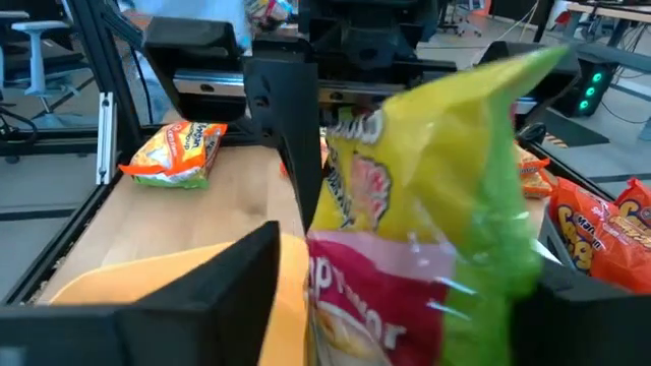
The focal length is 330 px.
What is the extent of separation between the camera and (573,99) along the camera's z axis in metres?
2.97

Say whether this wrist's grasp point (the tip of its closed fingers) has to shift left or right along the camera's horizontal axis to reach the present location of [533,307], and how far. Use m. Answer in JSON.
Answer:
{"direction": "right", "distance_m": 0.030}

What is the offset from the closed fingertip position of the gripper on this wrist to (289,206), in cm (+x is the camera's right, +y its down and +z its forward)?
(-6.2, 1.6, 36.7)

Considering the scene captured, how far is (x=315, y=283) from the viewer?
8.6 cm

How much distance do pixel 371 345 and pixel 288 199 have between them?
422 mm

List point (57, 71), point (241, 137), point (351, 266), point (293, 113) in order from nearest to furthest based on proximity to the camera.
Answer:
point (351, 266)
point (293, 113)
point (241, 137)
point (57, 71)

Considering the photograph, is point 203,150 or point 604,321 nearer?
point 604,321

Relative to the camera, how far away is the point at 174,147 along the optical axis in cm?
47.3

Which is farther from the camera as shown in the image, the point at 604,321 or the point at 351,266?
the point at 351,266

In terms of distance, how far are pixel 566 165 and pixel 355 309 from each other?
617mm

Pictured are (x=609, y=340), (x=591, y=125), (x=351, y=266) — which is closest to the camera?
(x=609, y=340)

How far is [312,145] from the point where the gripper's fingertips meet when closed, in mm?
45

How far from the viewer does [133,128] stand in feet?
1.91

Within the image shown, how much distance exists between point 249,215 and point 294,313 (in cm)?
17.1

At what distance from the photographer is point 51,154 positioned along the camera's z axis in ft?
1.91

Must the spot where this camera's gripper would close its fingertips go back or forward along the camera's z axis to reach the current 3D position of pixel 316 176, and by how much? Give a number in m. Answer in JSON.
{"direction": "forward", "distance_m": 0.025}

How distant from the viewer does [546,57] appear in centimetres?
6.3

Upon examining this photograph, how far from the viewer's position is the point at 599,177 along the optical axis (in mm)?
2101

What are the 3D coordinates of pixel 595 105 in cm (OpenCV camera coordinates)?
(240.9, -68.8, 294.5)

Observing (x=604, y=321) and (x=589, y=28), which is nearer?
(x=604, y=321)

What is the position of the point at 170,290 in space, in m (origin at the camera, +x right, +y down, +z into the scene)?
(-0.030, 0.021, 0.064)

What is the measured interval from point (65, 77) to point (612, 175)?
11.741ft

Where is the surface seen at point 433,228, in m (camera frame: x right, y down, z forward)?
(0.020, 0.009, 0.062)

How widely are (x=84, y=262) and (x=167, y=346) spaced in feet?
1.41

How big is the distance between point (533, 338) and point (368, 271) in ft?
0.11

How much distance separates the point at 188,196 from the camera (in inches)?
19.36

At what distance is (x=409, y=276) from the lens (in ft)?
0.21
